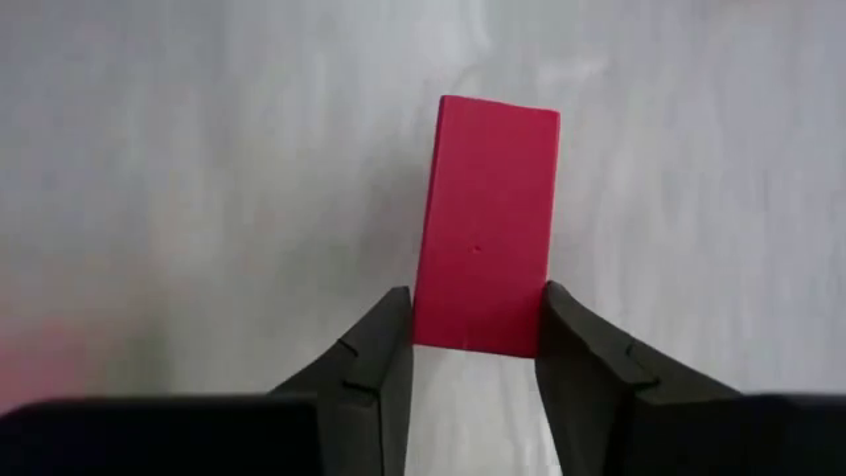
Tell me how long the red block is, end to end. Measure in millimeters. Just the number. 56
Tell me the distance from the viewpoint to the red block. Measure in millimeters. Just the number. 98
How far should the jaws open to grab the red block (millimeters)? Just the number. 28
